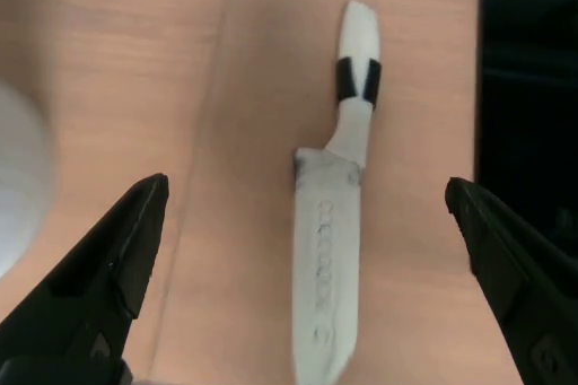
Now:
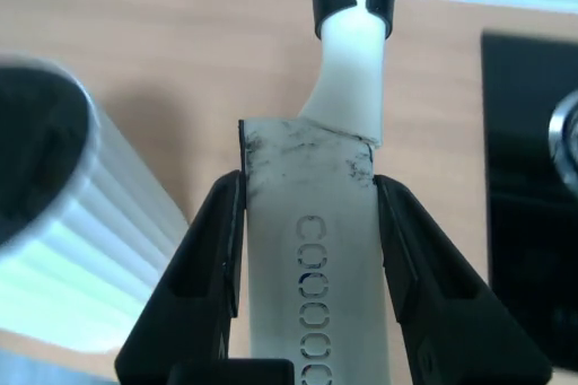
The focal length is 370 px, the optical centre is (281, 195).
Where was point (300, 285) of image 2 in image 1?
moved
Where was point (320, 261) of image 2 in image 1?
moved
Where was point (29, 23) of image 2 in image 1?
out of view
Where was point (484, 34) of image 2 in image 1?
out of view
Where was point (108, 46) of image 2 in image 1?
out of view
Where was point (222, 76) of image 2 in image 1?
out of view
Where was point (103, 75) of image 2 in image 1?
out of view
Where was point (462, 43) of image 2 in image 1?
out of view
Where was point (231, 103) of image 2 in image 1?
out of view
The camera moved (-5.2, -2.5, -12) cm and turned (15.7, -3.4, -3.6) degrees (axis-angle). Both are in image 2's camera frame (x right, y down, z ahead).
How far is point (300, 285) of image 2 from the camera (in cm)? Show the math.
In image 1: it moved, so can't triangulate
Depth ≈ 11.9 cm
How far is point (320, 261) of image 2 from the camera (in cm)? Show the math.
In image 1: it moved, so can't triangulate
Depth ≈ 12.0 cm
